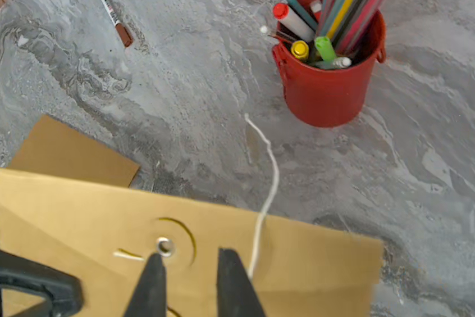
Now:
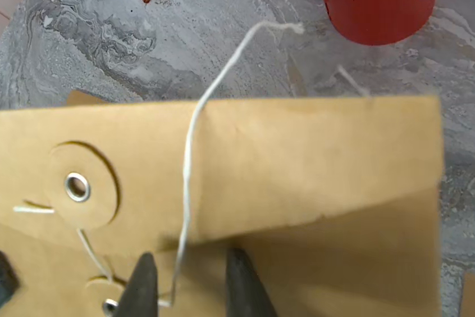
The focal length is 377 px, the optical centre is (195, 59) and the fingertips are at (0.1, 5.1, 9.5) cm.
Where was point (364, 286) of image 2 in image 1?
out of view
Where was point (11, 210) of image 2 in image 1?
[110, 254]
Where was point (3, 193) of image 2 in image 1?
[103, 240]
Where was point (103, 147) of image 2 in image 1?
[190, 226]
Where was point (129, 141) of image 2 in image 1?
[209, 227]
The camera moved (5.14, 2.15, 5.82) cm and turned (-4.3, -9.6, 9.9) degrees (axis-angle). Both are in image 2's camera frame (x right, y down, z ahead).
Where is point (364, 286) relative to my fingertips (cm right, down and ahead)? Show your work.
Match in image 1: out of view, so can't triangulate
Estimated depth ≈ 8.3 cm
Right of the camera ≈ 3.8 cm
Down from the camera ≈ 4.7 cm
Offset = (right, down, depth) − fingertips = (3.8, 4.7, 8.3) − (0.1, 5.1, 9.5) = (3.7, -0.4, -1.2) cm
If I closed now, would that point be between the fingertips? maybe
